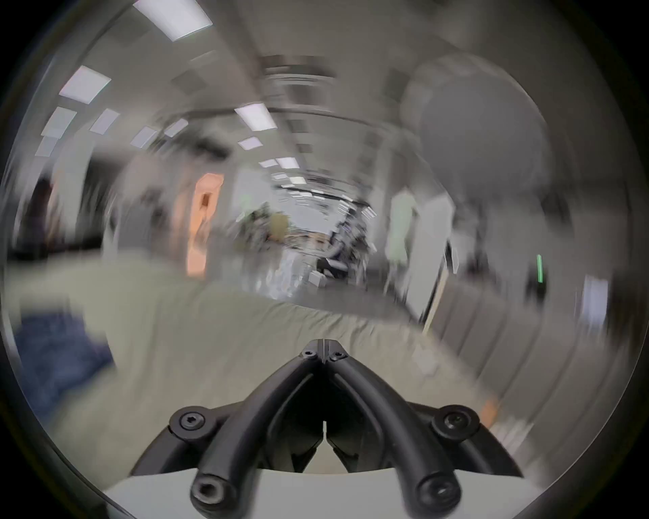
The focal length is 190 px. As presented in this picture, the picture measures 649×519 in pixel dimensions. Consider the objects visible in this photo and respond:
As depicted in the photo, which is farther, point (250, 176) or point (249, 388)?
point (250, 176)

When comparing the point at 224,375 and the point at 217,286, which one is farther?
the point at 217,286

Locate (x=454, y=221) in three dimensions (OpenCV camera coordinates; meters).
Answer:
(0.815, -0.243, 1.018)

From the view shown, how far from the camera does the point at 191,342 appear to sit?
0.408m

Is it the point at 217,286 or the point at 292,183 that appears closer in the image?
the point at 217,286

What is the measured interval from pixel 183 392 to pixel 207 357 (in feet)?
0.465

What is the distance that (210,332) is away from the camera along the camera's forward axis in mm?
501

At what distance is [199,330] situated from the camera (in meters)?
0.476

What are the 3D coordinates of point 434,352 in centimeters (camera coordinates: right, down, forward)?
(54.5, 45.6, 77.8)

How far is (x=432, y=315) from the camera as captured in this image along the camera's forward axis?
95.4cm

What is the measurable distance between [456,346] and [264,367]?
30.96 inches

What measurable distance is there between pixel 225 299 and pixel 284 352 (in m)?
0.369

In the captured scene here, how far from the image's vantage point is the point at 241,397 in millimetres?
335

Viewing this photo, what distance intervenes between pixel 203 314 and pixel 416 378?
3.177ft

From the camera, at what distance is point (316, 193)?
5.375 metres

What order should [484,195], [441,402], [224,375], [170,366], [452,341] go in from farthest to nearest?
[484,195] → [452,341] → [441,402] → [224,375] → [170,366]

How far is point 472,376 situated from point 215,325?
3.141 ft

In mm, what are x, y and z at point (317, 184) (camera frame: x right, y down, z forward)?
(-208, -2216, 5371)

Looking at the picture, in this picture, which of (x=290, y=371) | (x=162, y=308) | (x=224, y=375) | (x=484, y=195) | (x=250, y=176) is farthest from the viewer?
(x=250, y=176)

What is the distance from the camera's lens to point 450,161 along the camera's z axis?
860mm

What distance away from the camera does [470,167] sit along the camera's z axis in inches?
30.87

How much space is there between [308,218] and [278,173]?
1.742 metres

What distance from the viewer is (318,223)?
5470mm
